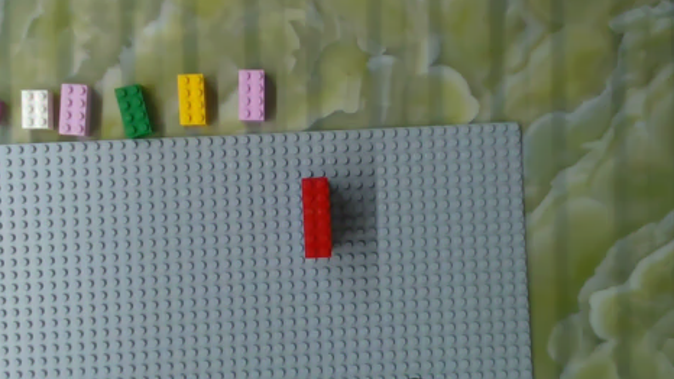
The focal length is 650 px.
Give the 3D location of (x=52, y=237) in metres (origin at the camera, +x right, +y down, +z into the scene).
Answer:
(-0.181, 0.031, 0.414)

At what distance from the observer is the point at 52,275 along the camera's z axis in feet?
1.353

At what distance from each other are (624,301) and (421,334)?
13.4 centimetres

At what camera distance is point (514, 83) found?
432 mm

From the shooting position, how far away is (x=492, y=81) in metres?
0.431

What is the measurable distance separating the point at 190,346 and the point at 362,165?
161 mm

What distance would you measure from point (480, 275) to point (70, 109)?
0.283 m

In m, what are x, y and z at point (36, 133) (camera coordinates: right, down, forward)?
(-0.193, -0.036, 0.418)

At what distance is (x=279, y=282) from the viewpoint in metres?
0.419

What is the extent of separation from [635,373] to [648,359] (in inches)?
0.50

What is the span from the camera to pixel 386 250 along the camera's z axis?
42.3cm

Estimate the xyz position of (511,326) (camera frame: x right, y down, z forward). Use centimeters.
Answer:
(11.3, 8.9, 42.4)

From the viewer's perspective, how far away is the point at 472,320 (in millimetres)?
424

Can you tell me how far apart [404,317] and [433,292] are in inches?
0.97

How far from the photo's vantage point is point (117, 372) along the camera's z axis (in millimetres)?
411

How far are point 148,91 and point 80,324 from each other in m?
0.155

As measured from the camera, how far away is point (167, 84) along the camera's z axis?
42.2 centimetres

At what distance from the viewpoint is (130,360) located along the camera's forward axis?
41.3 cm
